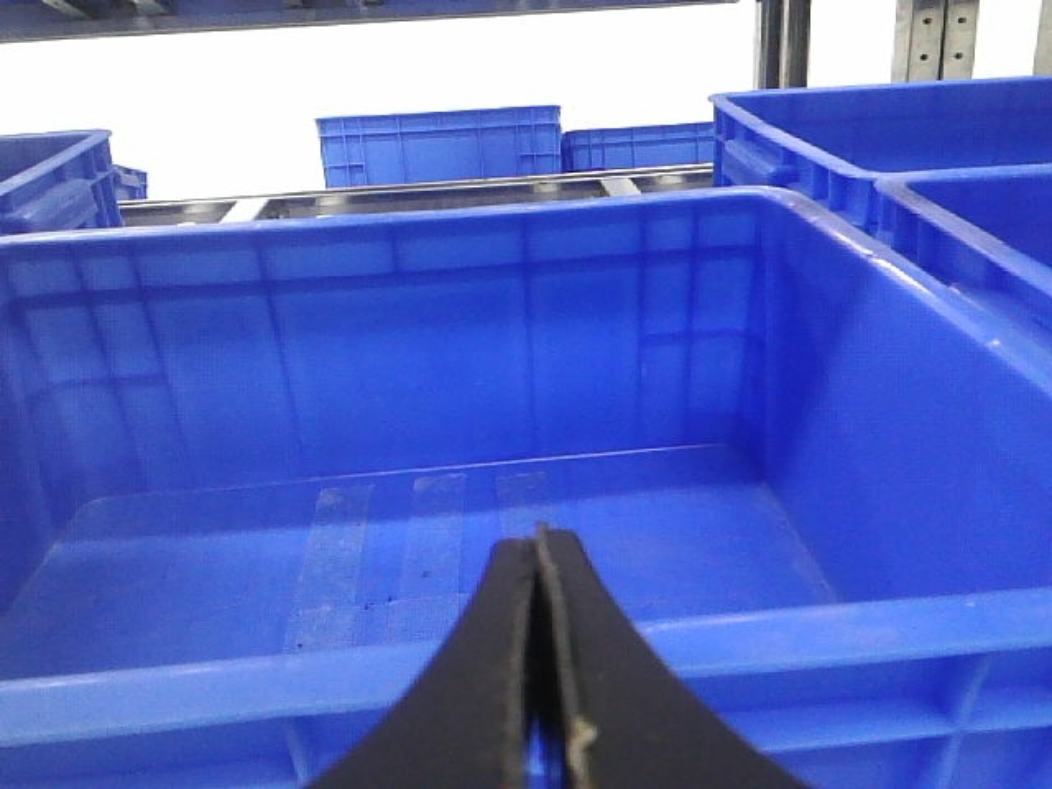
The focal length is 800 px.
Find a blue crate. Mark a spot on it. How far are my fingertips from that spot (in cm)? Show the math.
Where the fingertips would meet: at (537, 595), depth ≈ 11.7 cm
Blue crate: at (469, 143), depth ≈ 126.1 cm
Ahead = object depth - fingertip depth = 126.1 - 11.7 = 114.4 cm
Right of the fingertips ≈ -10.0 cm
Down from the fingertips ≈ -39.7 cm
Distance = sqrt(ahead^2 + right^2 + down^2) = sqrt(114.4^2 + (-10.0)^2 + (-39.7)^2) = 121.5 cm
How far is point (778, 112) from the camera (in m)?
0.692
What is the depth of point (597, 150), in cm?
152.2
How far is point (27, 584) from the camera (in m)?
0.402
